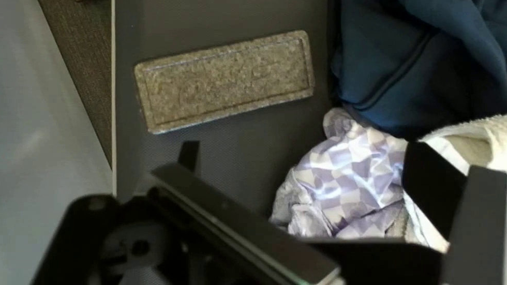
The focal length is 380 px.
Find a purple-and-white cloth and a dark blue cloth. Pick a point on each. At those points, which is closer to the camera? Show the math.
Purple-and-white cloth: pixel (340, 193), depth: about 28.1 cm
Dark blue cloth: pixel (448, 58), depth: about 25.3 cm
Compare the depths: 25.3 < 28.1
Answer: dark blue cloth
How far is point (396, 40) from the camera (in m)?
0.253
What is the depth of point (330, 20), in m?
0.295
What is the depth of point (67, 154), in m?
0.794
